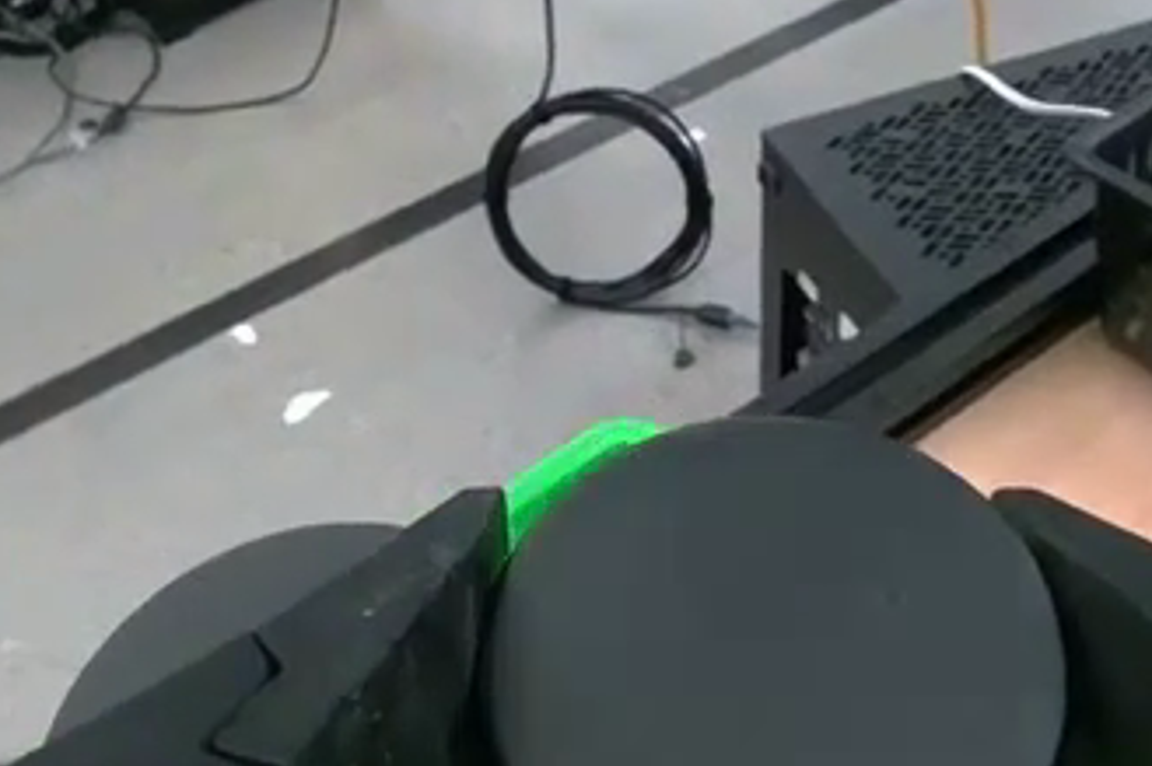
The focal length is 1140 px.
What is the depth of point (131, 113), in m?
1.894
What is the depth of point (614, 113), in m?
1.359
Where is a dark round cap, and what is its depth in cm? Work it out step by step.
Location: (772, 659)
Edge pixels: (491, 682), (1066, 682)
Span in the image = 1066 - 491 = 575 px
Physical span ≈ 4.3 cm
Distance from the camera = focal length * physical span / span in the image = 1140 * 4.3 / 575 = 8.5 cm
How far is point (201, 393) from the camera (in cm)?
142.6
